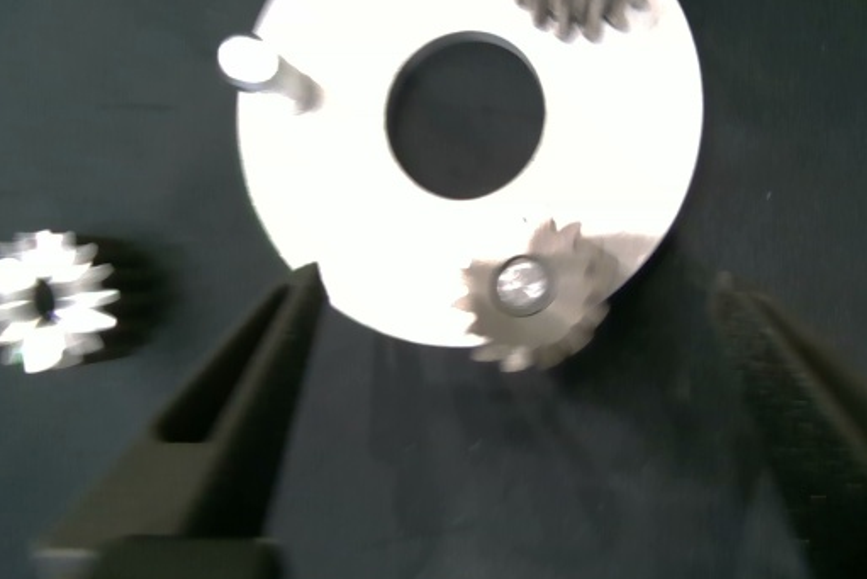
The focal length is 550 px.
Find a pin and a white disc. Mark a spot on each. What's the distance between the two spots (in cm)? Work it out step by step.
Pin: at (523, 284), depth ≈ 13.5 cm
White disc: at (643, 150), depth ≈ 15.9 cm
Gap in the image plane ≈ 5.4 cm
Depth gap = 15.9 − 13.5 = 2.4 cm
Distance = √(gap in the image plane² + depth gap²) = √(5.4² + 2.4²) = 5.9 cm
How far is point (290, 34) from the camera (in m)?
0.169
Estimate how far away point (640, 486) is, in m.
0.171
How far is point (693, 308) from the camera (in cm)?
16.7
